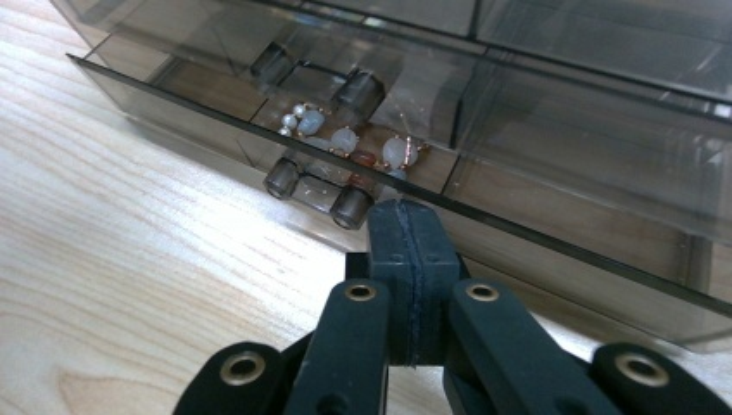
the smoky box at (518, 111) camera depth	76 millimetres
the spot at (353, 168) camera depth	98 millimetres
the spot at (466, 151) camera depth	94 millimetres
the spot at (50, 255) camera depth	142 millimetres
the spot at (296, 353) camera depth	61 millimetres
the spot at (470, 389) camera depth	64 millimetres
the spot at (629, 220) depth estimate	122 millimetres
